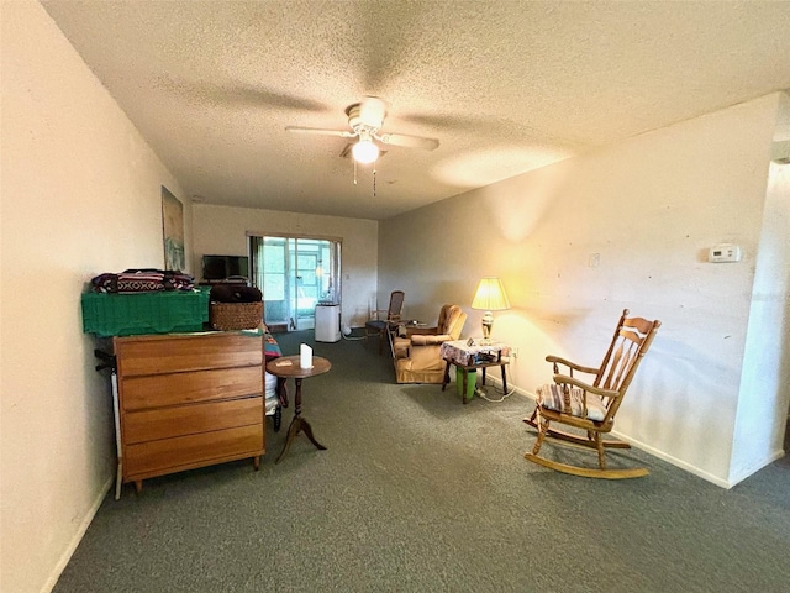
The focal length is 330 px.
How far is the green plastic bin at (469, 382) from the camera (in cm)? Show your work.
Edge pixels: (469, 370), (469, 399)
True span ≈ 30.7 cm
Apparent span = 399 − 370 = 29 px
Depth = focal length × true span ÷ apparent span = 330 × 30.7 ÷ 29 = 349.3 cm
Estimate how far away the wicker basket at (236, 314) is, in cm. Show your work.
Edge pixels: (209, 316), (263, 316)
True span ≈ 32.5 cm
Apparent span = 263 − 209 = 54 px
Depth = focal length × true span ÷ apparent span = 330 × 32.5 ÷ 54 = 198.6 cm
